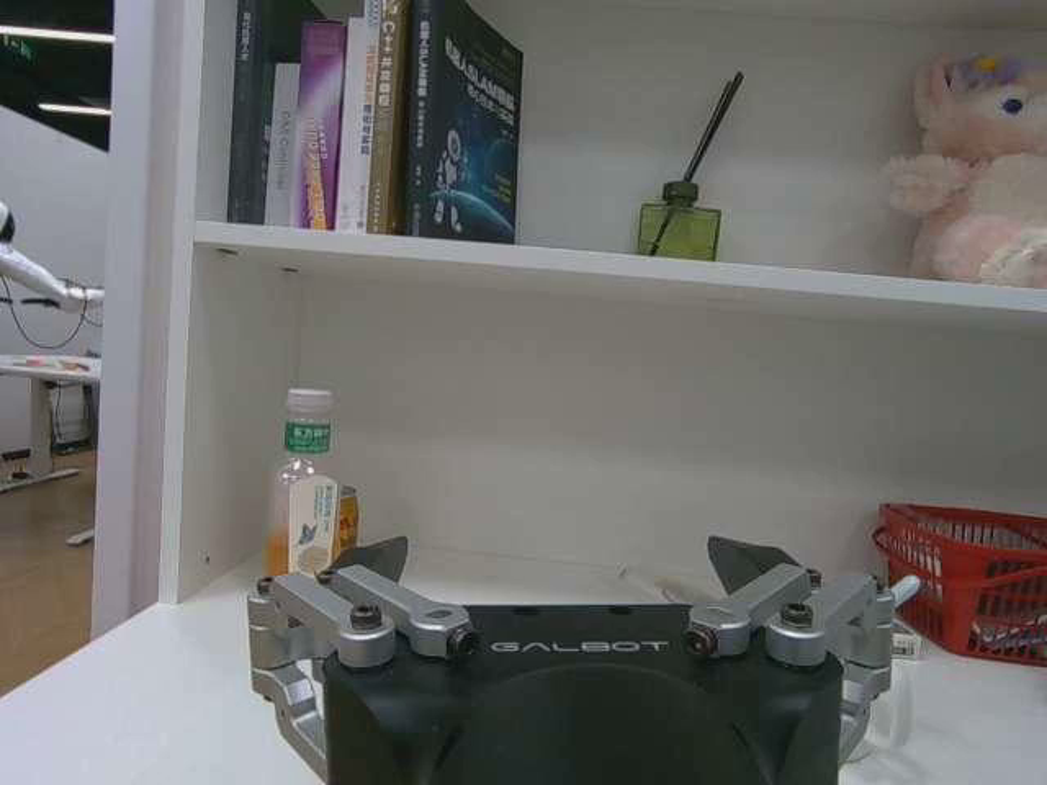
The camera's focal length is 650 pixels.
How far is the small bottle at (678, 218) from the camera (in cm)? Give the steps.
True span ≈ 8.5 cm
Opposite edges: (640, 215), (718, 223)
Span in pixels = √((718 - 640)² + (223 - 215)²) = 78 px
Depth = focal length · true span / span in pixels = 650 · 8.5 / 78 = 70.8 cm
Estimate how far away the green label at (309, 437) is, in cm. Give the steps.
True span ≈ 3.8 cm
Opposite edges: (285, 437), (329, 437)
Span in pixels = 329 - 285 = 44 px
Depth = focal length · true span / span in pixels = 650 · 3.8 / 44 = 56.1 cm
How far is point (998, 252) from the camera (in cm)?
54.9
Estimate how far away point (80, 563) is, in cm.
251.9
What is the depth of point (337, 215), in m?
0.60
